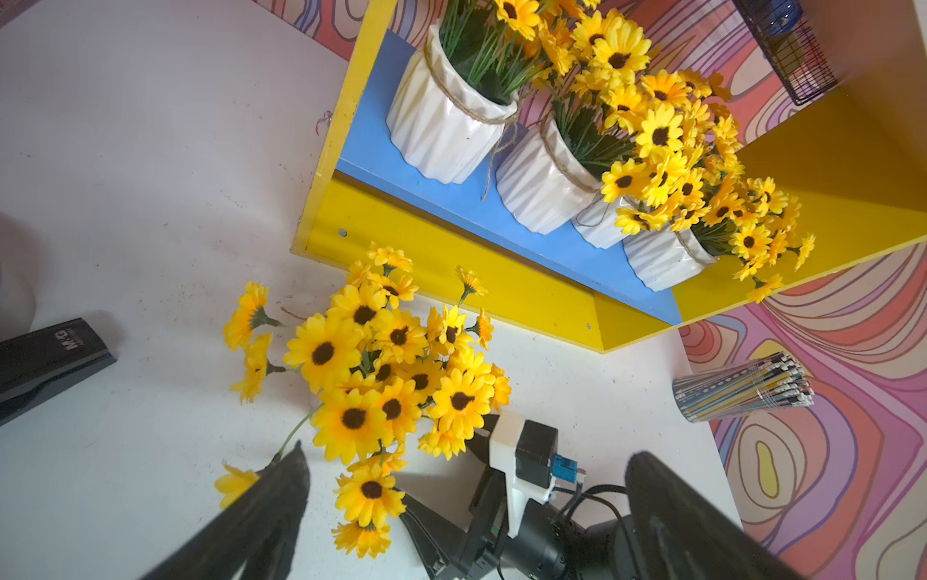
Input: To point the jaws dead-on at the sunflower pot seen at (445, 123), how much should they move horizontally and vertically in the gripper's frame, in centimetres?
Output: Aligning the claw with the sunflower pot seen at (445, 123) in the gripper's own frame takes 1.4cm to the left and 7.9cm up.
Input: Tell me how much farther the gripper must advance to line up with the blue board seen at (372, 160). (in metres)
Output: The remaining forward travel before the fingers are even with the blue board seen at (372, 160) is 0.205m.
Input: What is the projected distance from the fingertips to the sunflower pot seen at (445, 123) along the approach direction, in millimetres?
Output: Projected onto the approach axis, the distance from the fingertips to the sunflower pot seen at (445, 123) comes to 203mm.
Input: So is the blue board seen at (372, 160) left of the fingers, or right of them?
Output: Compared with the jaws, the blue board seen at (372, 160) is off to the left.
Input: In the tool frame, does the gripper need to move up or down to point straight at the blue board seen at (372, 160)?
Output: In the tool frame, pointing straight at the blue board seen at (372, 160) requires the gripper to move up.
